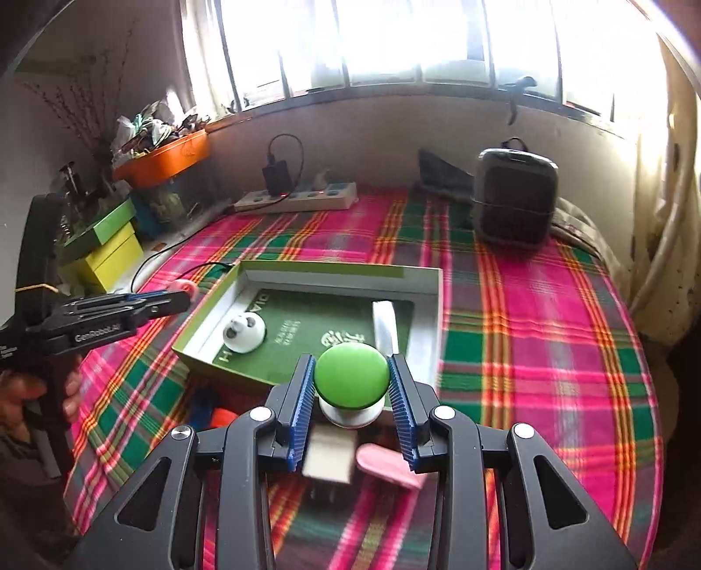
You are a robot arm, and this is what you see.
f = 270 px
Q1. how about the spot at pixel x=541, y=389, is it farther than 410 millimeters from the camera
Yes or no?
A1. No.

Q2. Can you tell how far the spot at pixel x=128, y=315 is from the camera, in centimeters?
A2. 12.7 centimeters.

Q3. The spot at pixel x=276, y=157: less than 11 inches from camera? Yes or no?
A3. No.

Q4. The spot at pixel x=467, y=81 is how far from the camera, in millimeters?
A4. 347 millimeters.

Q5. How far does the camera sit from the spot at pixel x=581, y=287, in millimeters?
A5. 253 millimeters.

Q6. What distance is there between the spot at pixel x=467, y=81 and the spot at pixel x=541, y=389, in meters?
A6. 0.508 meters.

